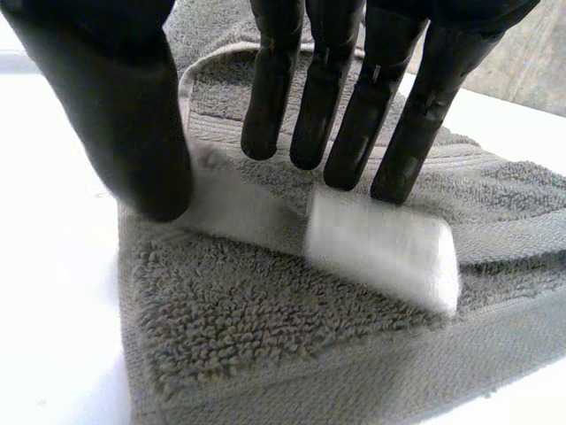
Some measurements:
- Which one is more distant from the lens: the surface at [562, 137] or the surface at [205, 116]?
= surface at [562, 137]
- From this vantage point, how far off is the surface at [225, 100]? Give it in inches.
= 7.2
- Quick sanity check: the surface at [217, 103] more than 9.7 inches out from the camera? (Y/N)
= N.
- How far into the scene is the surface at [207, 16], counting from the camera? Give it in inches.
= 8.8
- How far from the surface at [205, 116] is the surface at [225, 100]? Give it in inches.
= 0.6
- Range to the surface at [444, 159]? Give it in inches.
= 7.2
